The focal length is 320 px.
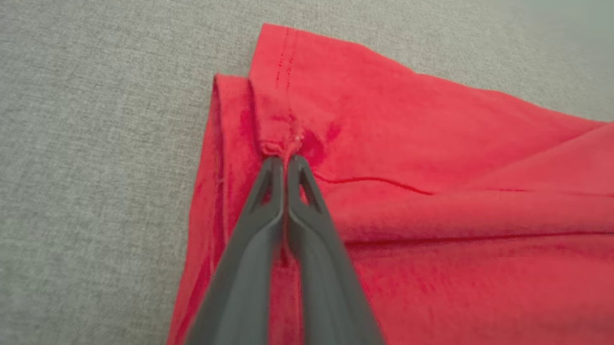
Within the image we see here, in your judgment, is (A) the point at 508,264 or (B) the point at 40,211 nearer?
(B) the point at 40,211

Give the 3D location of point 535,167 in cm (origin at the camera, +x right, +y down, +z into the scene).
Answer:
(10.9, -0.3, 16.0)

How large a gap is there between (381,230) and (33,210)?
4.69 inches

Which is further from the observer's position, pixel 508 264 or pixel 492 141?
pixel 492 141

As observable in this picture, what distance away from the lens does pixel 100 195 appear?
0.102 meters

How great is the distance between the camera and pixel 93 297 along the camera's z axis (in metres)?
0.091

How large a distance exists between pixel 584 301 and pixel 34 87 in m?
0.234

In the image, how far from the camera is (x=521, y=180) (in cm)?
15.1

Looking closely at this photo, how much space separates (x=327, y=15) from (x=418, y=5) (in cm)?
9.2

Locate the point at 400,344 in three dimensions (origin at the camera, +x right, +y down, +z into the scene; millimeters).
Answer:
(31, 58, 112)

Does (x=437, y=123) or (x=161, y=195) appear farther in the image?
(x=437, y=123)

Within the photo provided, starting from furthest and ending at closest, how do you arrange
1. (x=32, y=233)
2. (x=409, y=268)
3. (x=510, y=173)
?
(x=510, y=173), (x=409, y=268), (x=32, y=233)

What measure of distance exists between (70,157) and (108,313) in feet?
0.181

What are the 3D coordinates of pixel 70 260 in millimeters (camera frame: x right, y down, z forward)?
(-73, 28, 92)

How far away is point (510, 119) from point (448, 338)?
0.125m

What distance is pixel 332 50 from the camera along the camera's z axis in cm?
16.6

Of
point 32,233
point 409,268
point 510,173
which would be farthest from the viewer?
point 510,173

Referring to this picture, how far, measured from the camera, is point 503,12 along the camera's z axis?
29.5 cm

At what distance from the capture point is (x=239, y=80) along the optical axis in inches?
5.31

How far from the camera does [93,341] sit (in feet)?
0.285

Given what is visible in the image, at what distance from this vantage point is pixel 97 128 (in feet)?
0.365

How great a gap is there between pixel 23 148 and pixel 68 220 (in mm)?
33

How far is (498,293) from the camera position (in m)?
0.128
